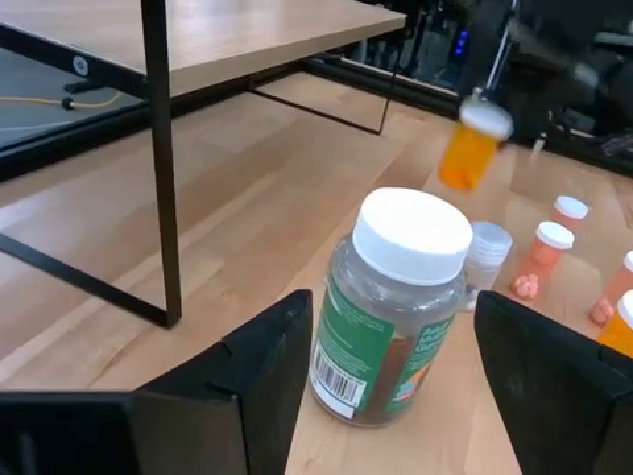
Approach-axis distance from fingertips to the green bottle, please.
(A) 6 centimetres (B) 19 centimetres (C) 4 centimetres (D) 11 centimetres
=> A
